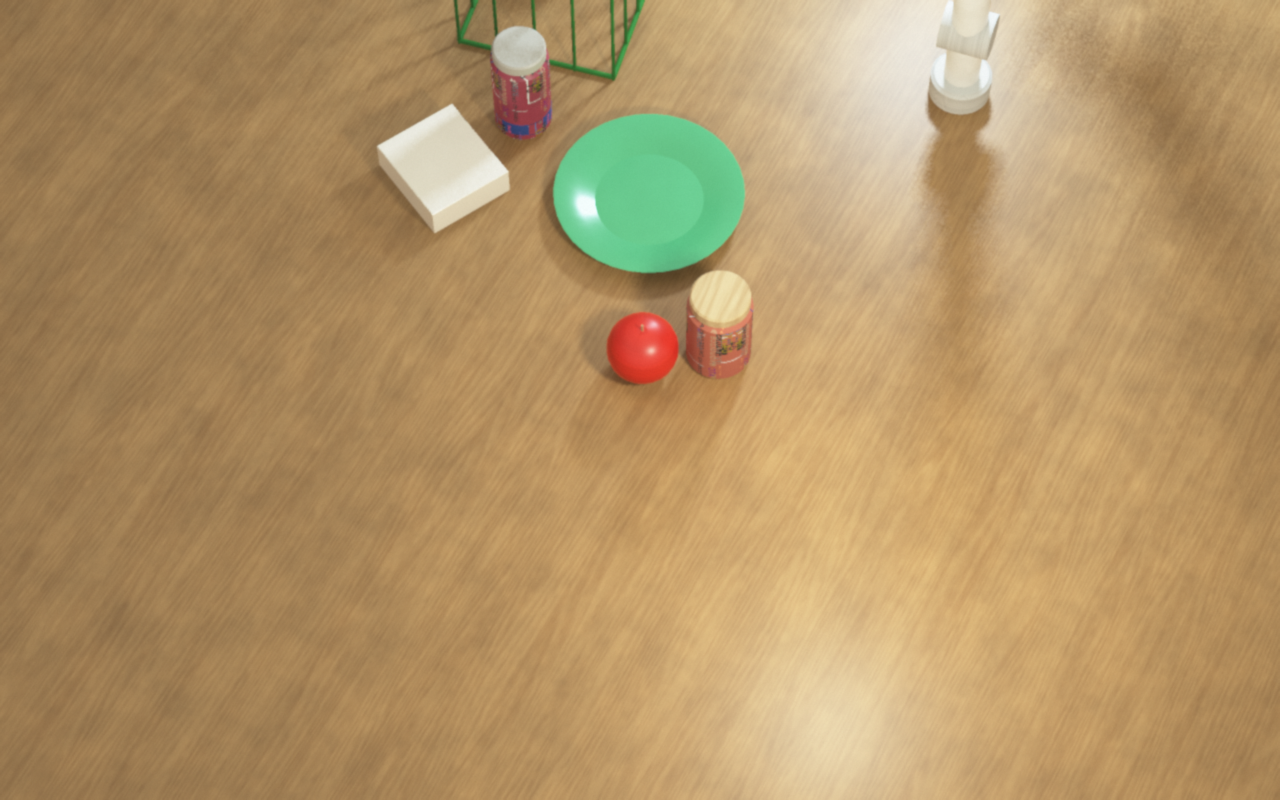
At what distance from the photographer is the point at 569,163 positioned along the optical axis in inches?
125.25

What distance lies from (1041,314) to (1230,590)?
370 mm

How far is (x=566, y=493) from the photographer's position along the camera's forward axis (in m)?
2.994

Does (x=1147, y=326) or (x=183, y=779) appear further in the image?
(x=1147, y=326)

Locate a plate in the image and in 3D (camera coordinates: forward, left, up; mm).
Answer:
(649, 193), at (3176, -10, 226)

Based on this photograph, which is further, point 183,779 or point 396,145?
point 396,145

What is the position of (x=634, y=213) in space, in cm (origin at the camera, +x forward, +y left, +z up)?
(316.3, 0.6, 20.3)

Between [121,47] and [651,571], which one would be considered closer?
[651,571]

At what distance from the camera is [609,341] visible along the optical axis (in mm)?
3026

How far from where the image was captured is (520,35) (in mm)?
3125

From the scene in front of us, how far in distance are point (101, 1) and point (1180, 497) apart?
134.0 cm

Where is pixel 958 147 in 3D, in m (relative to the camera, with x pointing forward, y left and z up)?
(3.209, -0.353, 0.280)

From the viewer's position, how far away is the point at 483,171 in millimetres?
3152

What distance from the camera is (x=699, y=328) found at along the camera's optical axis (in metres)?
2.982

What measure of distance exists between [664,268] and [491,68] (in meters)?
0.288

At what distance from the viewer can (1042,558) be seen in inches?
116.26

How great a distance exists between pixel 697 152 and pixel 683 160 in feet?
0.058

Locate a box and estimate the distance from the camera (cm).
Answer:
(443, 168), 315.5 cm

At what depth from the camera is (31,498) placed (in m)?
2.994
